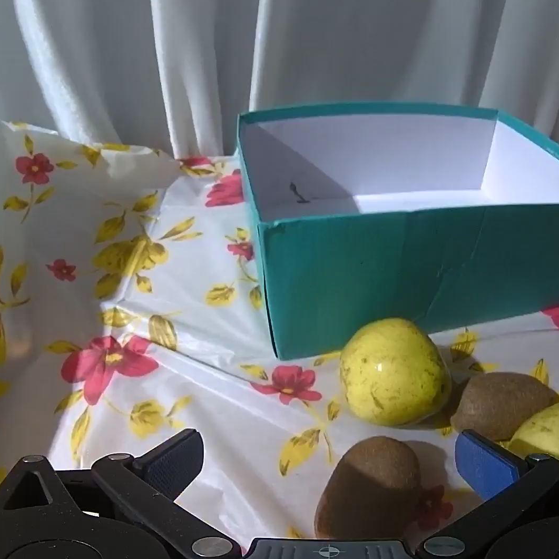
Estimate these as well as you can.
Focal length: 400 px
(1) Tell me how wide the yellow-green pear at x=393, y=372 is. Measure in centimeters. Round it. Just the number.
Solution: 6
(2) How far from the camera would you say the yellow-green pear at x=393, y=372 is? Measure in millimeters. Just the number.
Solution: 196
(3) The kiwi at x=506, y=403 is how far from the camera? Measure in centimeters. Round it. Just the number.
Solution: 21
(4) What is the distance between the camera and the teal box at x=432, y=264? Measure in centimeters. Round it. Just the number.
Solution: 23
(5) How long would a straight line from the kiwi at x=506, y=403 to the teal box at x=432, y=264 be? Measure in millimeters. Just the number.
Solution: 93
